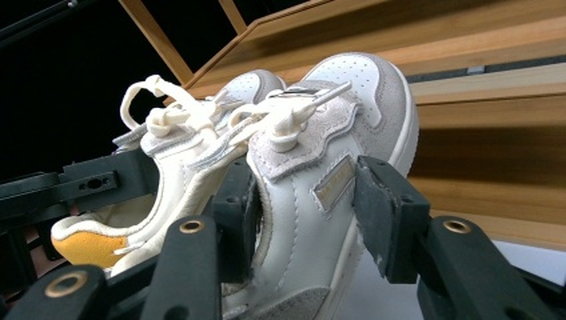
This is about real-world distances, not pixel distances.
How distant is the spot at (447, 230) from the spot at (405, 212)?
1.0 cm.

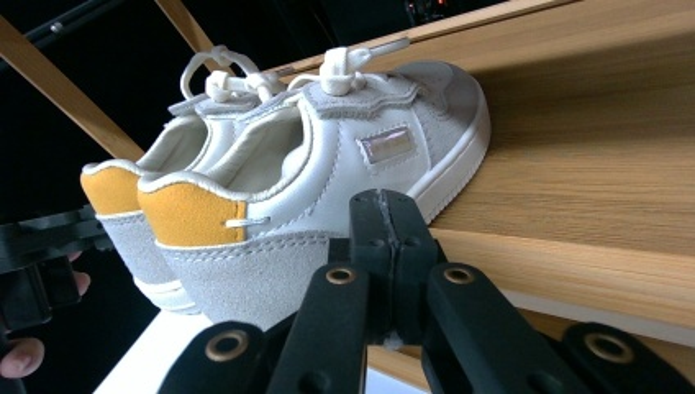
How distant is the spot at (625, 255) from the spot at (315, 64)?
32.2 cm.

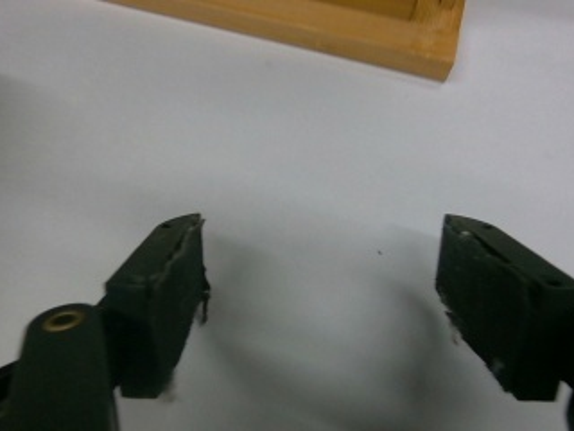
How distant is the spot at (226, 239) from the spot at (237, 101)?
5.9 cm.

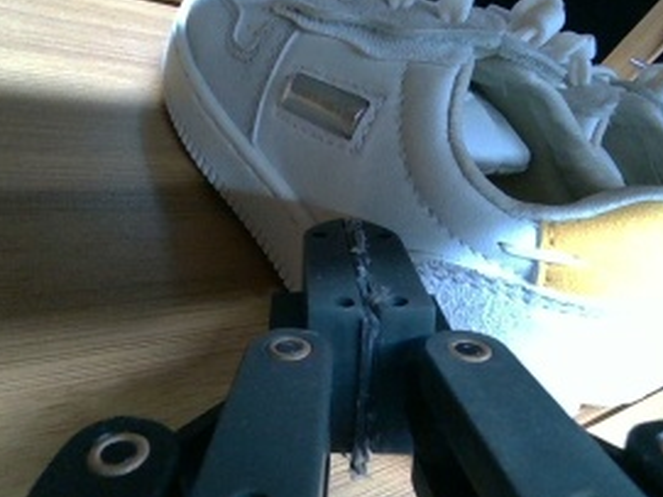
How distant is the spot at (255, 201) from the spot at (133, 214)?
3.0 cm.

